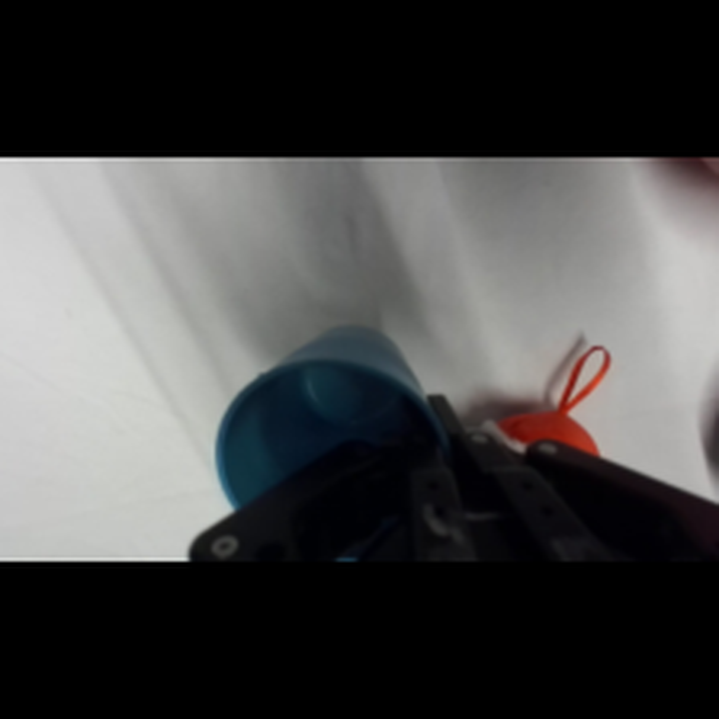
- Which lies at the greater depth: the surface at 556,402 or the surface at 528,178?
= surface at 556,402
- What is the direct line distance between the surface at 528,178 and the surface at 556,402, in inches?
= 5.4
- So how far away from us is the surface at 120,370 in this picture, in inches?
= 9.4
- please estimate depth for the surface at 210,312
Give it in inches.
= 9.0
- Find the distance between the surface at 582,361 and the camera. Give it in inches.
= 9.4
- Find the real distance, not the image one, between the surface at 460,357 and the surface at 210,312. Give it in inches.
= 6.0
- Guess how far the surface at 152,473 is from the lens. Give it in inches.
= 10.2
